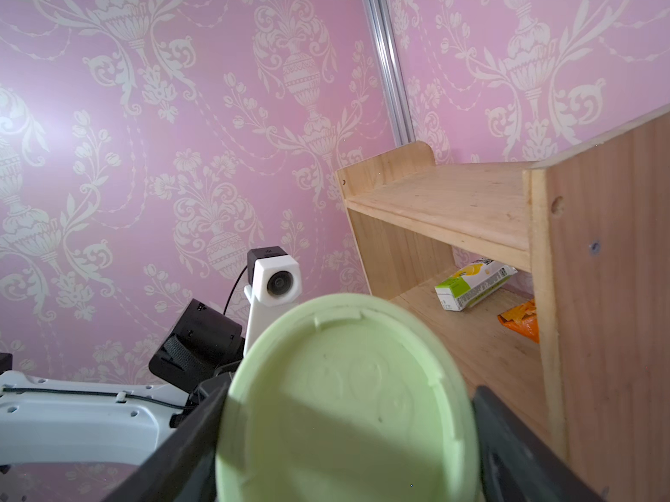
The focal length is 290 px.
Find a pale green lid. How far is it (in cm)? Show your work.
Pixel: (347, 420)
Endpoints: (227, 397), (467, 397)
Apparent size = 467 - 227 = 240 px
Real size ≈ 7.4 cm
Depth = focal length · real size / apparent size = 290 · 7.4 / 240 = 8.9 cm
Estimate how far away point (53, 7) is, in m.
0.47
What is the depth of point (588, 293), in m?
0.18
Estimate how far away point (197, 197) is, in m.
0.60
